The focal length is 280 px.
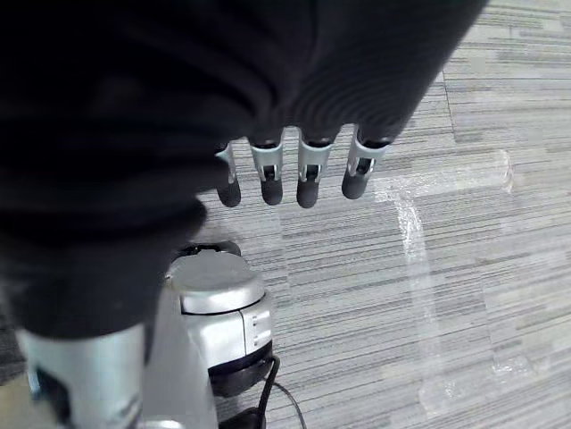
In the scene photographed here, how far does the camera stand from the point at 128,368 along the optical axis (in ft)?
0.410

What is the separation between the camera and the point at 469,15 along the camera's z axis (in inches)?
2.55

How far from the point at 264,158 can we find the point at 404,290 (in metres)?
0.530

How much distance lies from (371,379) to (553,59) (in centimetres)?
92.0

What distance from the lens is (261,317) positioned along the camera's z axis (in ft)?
0.898

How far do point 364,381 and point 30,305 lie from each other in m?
0.604

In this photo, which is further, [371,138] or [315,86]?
[371,138]

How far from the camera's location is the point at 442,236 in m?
0.614

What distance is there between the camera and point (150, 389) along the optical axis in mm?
187

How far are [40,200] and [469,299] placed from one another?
75.0 cm

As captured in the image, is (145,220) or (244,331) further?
(244,331)

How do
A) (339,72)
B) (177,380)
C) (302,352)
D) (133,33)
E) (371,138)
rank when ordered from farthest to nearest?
(302,352), (177,380), (371,138), (339,72), (133,33)

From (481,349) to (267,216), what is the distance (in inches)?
21.68

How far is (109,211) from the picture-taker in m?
0.069

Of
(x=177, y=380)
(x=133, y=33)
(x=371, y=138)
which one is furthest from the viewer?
(x=177, y=380)

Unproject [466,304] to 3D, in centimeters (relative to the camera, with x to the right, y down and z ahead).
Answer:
(42.4, 16.5, 61.3)

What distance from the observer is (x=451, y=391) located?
593 mm

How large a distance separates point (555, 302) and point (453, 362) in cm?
30.9

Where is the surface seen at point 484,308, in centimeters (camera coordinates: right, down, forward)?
(47.1, 17.7, 62.1)

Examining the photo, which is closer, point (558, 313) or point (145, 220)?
point (145, 220)

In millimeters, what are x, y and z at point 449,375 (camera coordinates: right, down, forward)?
(376, 311, 595)

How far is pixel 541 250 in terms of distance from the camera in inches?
25.89

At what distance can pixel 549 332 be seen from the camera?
25.48 inches
